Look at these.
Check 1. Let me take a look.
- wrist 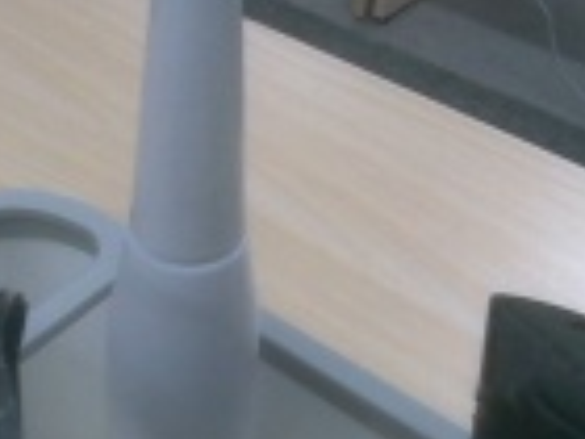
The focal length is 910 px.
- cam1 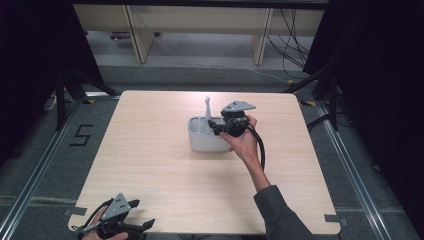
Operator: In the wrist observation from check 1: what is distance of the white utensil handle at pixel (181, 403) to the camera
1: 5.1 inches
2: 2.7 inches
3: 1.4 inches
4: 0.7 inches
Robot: 1
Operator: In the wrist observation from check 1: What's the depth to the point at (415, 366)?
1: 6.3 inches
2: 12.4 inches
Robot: 2
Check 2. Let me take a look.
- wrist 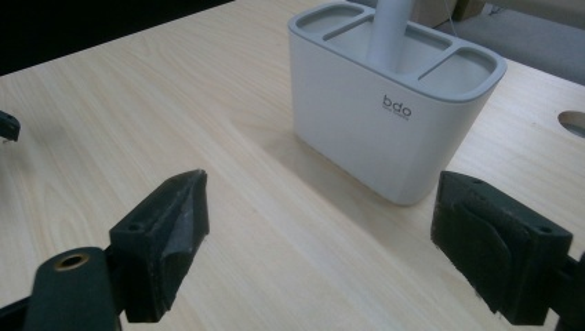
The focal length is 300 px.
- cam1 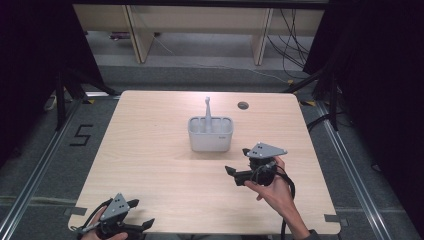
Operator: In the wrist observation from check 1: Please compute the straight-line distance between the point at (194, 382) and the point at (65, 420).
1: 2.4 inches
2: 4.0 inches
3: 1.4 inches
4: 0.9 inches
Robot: 1
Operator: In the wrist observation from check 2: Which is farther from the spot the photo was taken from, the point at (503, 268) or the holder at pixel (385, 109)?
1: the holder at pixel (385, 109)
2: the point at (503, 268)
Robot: 1
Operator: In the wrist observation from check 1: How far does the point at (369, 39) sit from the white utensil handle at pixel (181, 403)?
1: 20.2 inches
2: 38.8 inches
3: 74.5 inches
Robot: 3
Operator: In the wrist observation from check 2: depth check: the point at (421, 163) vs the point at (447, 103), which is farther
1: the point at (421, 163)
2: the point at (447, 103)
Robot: 1
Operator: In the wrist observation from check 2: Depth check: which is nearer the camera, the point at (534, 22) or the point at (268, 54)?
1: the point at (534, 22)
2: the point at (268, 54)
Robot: 2
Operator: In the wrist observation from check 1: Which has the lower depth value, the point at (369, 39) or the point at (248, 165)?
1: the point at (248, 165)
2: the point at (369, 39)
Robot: 1
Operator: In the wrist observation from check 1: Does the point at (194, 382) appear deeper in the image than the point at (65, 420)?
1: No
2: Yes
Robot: 1
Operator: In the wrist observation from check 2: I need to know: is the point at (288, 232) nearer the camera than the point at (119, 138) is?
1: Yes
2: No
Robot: 1
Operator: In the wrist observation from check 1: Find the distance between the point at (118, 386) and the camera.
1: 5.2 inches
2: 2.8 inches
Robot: 1
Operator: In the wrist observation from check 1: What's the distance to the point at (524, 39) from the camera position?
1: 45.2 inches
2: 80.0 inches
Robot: 2
